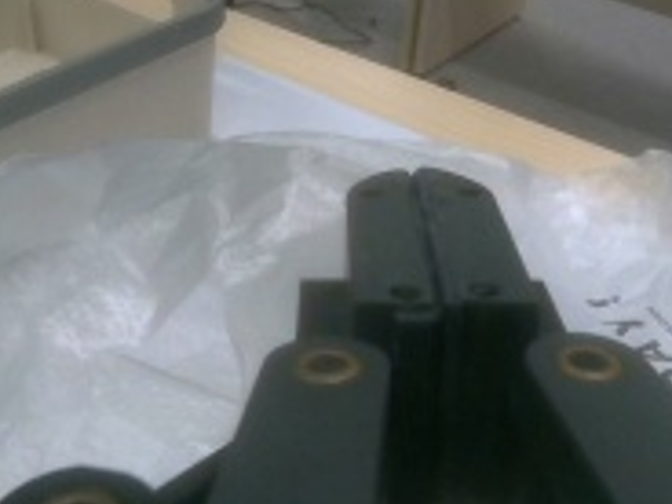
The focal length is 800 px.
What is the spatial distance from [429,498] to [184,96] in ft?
1.159

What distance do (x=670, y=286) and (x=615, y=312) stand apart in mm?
27

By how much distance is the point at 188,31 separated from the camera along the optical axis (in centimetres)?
37.9

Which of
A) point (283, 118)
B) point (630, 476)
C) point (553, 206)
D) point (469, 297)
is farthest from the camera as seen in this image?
point (283, 118)

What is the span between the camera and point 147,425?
0.975ft

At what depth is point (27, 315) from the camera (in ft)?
1.030

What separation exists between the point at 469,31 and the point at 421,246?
6.768 ft

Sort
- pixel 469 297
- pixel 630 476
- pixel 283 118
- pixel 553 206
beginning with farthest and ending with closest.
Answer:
pixel 283 118 > pixel 553 206 > pixel 469 297 > pixel 630 476

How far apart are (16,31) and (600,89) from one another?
1739mm

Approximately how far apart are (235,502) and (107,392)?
0.265m

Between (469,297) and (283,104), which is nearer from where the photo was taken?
(469,297)

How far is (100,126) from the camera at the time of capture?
36.7cm

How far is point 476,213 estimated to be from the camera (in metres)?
0.099

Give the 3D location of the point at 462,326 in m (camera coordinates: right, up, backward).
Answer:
(0.013, -0.007, -0.080)

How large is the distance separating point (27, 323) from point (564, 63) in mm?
1975

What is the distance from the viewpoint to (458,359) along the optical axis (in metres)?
0.081

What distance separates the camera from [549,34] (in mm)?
2207

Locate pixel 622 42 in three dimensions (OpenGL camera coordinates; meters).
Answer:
(0.814, 0.597, -2.201)

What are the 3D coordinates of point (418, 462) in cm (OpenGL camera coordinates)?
(0.8, -2.1, -8.3)

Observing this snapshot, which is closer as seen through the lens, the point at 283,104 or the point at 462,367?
the point at 462,367

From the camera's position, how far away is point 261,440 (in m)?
0.062

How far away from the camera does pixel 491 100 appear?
189.8 cm

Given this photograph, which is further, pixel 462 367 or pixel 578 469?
pixel 462 367
